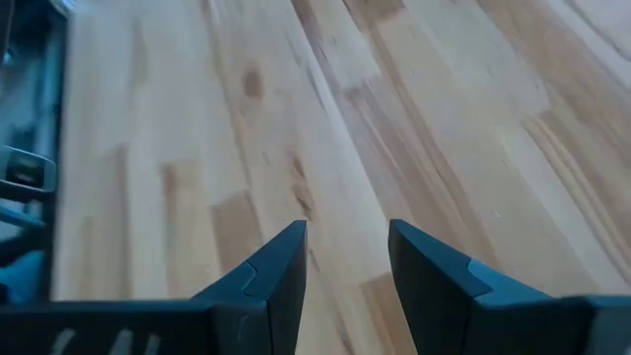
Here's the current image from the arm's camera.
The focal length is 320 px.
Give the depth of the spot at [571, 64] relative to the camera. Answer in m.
approximately 0.209 m
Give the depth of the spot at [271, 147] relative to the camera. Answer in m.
approximately 0.270 m
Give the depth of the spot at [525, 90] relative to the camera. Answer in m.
approximately 0.214 m
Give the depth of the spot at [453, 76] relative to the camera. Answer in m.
approximately 0.235 m
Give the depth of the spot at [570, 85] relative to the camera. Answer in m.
approximately 0.205 m
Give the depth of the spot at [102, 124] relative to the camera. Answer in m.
approximately 0.365 m
